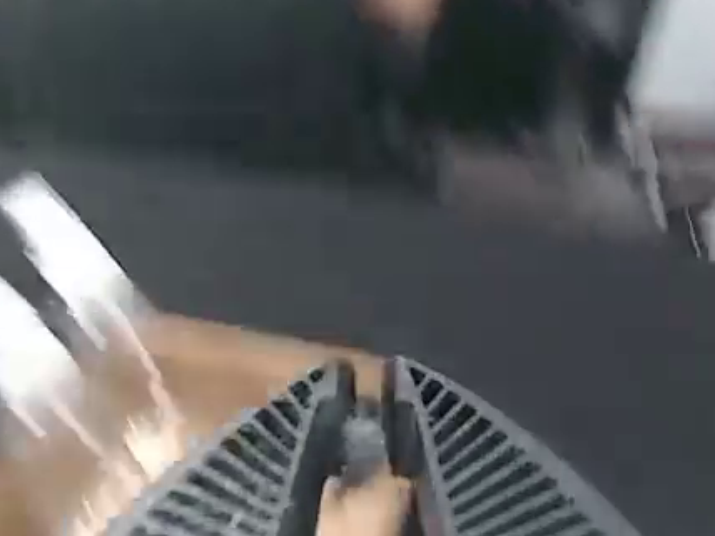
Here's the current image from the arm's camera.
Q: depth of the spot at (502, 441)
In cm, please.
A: Somewhere near 10.5 cm.
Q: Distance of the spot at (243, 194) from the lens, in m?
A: 0.459 m or so.
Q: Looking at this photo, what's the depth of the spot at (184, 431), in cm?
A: I'd estimate 35.3 cm.
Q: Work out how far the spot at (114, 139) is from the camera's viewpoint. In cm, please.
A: Its depth is about 81.0 cm.
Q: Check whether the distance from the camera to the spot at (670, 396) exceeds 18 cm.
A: Yes.
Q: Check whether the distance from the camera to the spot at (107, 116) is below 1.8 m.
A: Yes.
